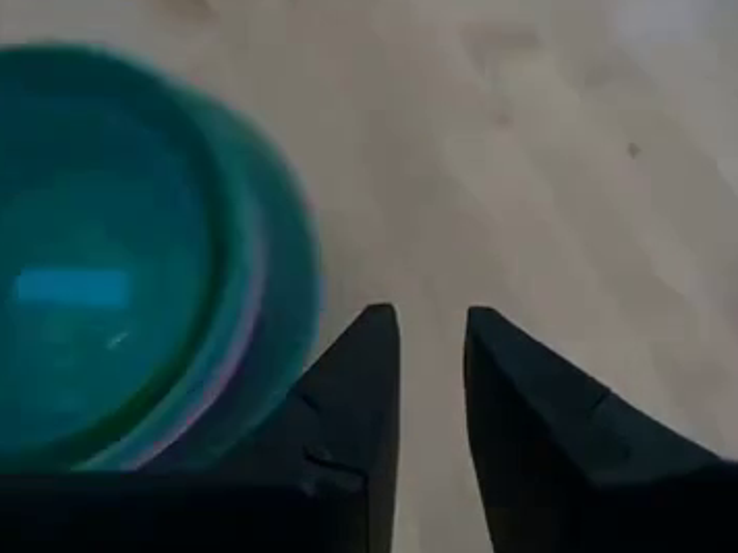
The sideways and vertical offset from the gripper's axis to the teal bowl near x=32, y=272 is 12.6cm to the left and 4.5cm down.
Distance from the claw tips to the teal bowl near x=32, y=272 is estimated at 18.0cm.
